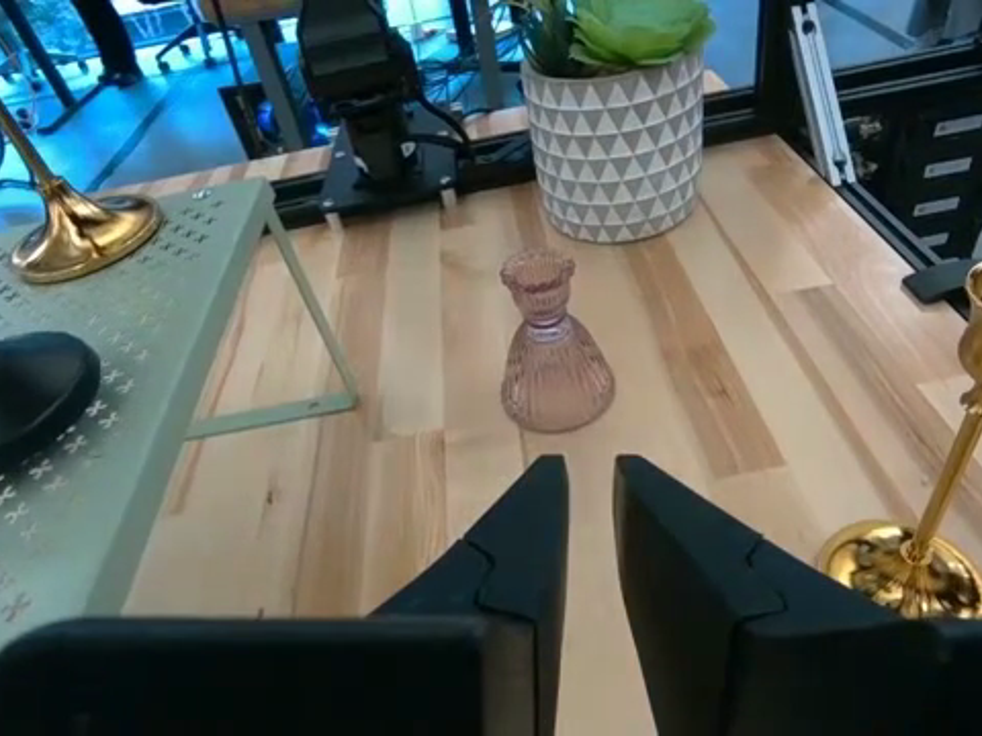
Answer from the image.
> Give me the width of the plant pot located at 612,123, please.
A. 47.9 centimeters B. 6.3 centimeters C. 12.4 centimeters D. 24.3 centimeters
C. 12.4 centimeters
